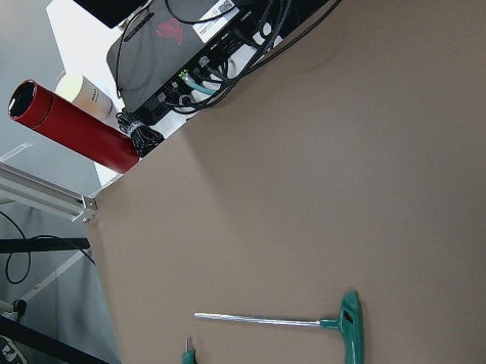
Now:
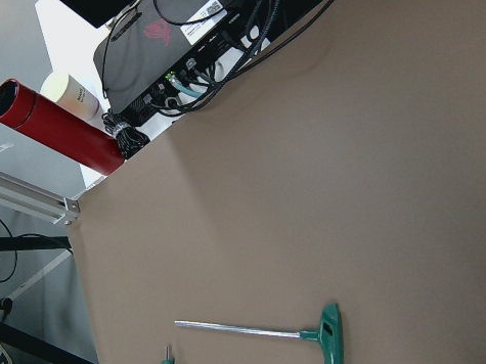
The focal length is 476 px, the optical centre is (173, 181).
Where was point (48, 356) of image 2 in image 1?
[64, 356]
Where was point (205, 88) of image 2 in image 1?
[218, 85]
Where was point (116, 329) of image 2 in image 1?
[136, 323]
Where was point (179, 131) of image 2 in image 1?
[194, 128]
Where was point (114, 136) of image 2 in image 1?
[128, 135]
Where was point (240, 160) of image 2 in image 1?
[256, 154]
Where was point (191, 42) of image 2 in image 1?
[204, 40]
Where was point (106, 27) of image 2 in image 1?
[119, 27]
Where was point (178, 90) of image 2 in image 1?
[192, 88]
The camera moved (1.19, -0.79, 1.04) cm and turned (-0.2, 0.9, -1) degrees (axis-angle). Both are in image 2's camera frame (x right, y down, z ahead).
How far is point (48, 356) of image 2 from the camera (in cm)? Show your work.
Same point in image 1: (64, 356)
Lens distortion: small
With the camera's turn undone = (64, 356) rotated by (0.2, -0.9, 1) degrees = (53, 353)
Shift in x = 53 - 48 = 5 px, too small to triangulate
Depth ≈ 138.3 cm
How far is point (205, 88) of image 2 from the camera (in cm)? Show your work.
Same point in image 1: (218, 85)
Lens distortion: small
With the camera's turn undone = (218, 85) rotated by (0.2, -0.9, 1) degrees = (212, 84)
Shift in x = 212 - 205 = 7 px, too small to triangulate
Depth ≈ 73.5 cm
